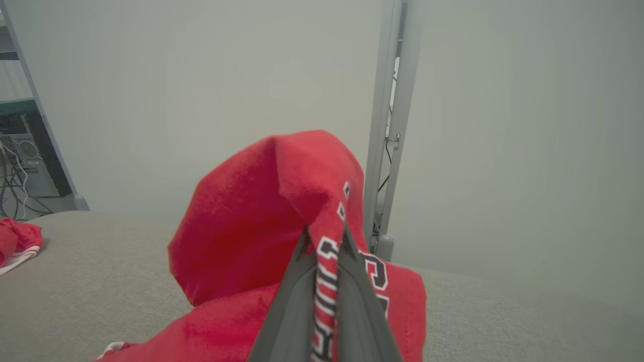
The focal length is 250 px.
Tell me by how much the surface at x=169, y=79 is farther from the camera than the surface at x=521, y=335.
0.318 m
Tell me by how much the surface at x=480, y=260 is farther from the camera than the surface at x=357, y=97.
0.084 m
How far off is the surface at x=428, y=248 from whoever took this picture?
0.619 m
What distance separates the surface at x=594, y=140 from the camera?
0.431 m
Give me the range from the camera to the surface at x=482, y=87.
0.450 m
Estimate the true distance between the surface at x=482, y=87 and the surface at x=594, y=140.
0.227 m
